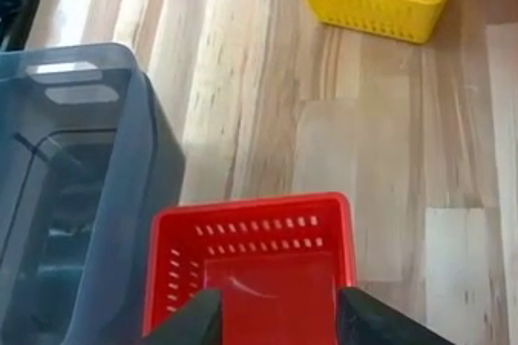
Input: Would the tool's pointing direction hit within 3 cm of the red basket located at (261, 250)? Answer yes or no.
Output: no
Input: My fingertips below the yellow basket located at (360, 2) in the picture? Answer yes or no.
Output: Yes.
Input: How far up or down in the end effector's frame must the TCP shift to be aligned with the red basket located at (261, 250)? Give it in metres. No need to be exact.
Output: In the gripper frame, the vertical correction needed to align with the red basket located at (261, 250) is 0.07 m down.
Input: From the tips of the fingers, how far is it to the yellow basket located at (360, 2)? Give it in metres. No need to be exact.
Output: It measures 0.30 m.
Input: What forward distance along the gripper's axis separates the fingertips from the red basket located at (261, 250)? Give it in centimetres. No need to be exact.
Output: Still 20 cm.
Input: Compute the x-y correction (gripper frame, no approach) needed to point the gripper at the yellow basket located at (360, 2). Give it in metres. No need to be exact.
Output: You'd move 0.07 m to the right and 0.08 m up.
